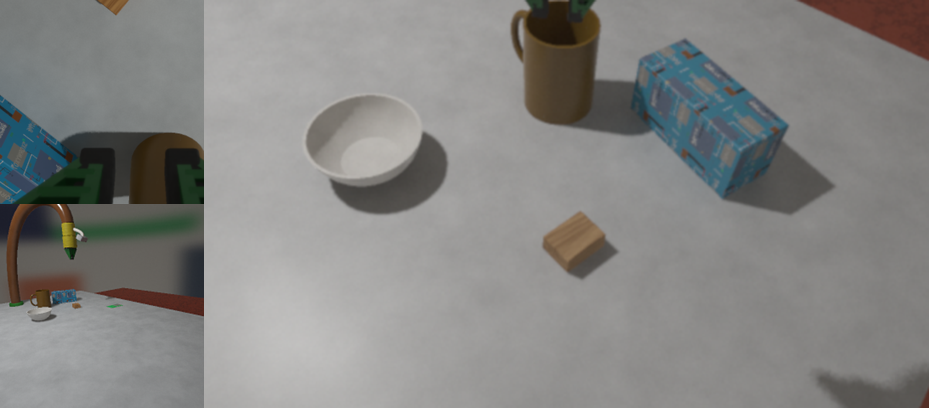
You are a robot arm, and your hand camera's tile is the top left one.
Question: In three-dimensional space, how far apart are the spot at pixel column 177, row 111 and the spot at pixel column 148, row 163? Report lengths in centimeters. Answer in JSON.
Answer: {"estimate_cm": 6.1}

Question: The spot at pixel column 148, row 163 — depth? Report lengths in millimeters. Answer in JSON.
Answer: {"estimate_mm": 400}

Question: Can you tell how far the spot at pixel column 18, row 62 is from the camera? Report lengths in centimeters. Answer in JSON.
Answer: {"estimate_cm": 41.0}

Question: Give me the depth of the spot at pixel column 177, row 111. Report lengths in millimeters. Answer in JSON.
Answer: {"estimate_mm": 420}

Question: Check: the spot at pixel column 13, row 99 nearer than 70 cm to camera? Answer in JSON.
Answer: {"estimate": true}

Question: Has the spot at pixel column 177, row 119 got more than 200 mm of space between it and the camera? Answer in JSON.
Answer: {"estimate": true}

